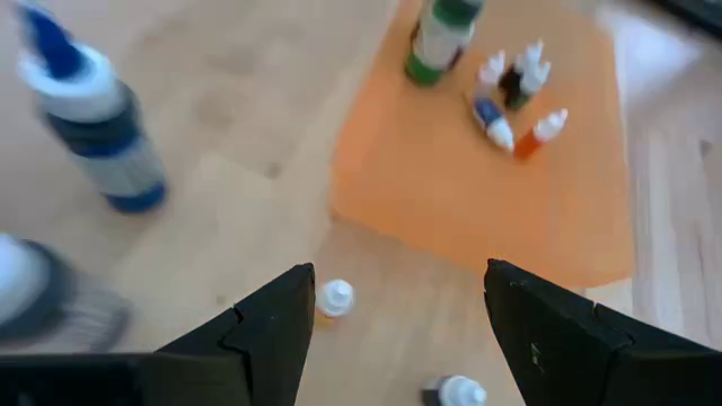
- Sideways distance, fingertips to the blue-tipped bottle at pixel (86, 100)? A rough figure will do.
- 11 cm left
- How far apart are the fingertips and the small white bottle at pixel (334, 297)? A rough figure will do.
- 8 cm
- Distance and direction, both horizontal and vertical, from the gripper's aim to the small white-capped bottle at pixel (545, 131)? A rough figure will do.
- 13 cm right; 1 cm up
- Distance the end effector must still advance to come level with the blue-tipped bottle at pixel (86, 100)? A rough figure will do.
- 4 cm
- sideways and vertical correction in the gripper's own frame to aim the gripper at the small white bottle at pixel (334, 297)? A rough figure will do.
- 2 cm left; 5 cm down
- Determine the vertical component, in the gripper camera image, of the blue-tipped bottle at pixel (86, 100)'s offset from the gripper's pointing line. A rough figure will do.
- 5 cm up
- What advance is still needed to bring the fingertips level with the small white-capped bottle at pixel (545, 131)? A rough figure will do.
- 19 cm
